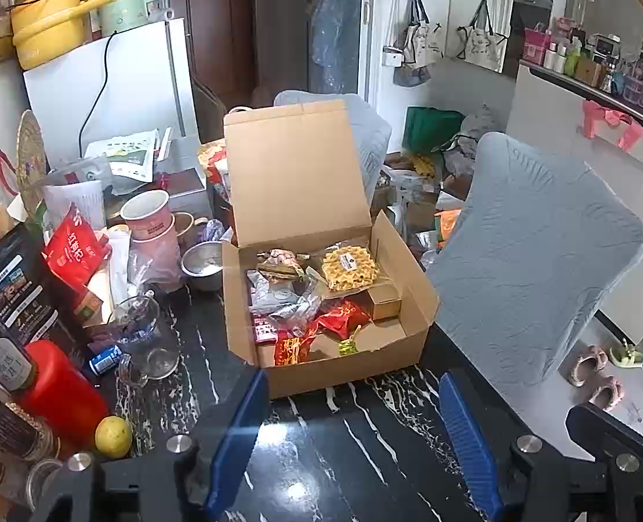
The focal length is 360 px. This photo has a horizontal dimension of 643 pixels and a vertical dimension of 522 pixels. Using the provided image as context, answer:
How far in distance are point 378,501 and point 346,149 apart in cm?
55.2

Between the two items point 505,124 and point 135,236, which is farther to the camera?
point 505,124

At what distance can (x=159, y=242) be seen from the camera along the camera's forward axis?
1.752ft

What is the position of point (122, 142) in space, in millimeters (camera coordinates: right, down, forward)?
(-516, -308, 784)

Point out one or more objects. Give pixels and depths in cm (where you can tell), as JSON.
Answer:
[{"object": "steel bowl", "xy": [203, 264], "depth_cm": 64.6}, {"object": "glass cup", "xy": [147, 347]}, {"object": "black marbled table", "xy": [339, 497], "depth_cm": 35.9}, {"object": "open cardboard box", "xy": [412, 352], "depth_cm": 46.9}, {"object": "lemon", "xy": [112, 436], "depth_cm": 36.8}, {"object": "yellow waffle-like pack", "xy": [350, 267], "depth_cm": 55.8}]

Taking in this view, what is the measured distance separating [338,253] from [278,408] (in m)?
0.27

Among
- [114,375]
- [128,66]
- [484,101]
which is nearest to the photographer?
[114,375]

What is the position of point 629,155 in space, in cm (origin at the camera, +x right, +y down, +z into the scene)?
(121.8, -45.5, 99.4)

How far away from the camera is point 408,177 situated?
215.8cm

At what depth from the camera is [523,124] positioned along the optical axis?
1.47 m

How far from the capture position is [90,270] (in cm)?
52.5

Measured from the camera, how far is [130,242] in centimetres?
52.7

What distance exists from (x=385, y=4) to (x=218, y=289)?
184.2 cm

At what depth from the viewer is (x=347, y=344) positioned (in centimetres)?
49.9

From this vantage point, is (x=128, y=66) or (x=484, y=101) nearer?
(x=128, y=66)

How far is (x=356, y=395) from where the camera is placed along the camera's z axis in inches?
18.34

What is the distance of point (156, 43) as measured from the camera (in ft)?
2.66

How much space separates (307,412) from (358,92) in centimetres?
194.1
